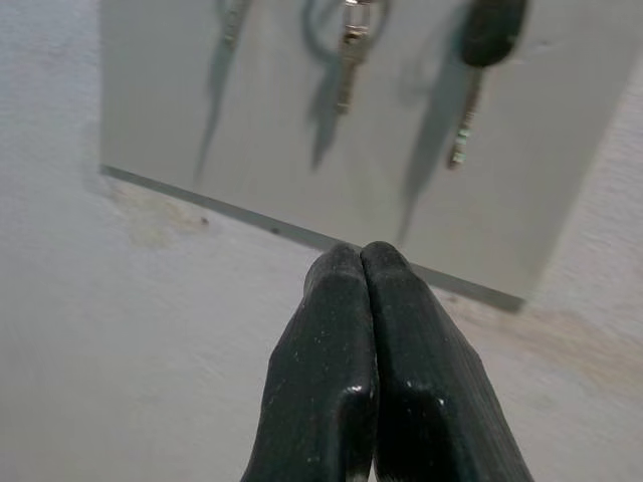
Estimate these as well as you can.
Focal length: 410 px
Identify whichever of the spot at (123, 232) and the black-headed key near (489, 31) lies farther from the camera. the spot at (123, 232)
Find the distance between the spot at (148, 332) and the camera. 32.1 cm
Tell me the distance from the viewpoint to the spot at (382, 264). 8.4 cm
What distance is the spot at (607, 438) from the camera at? 22.1 cm
